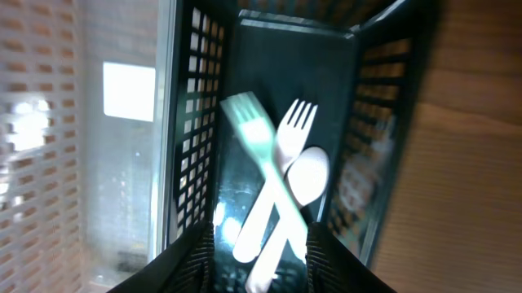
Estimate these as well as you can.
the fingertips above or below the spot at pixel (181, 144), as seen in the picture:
below
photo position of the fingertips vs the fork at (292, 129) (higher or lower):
lower
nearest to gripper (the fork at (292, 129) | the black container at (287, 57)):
fork
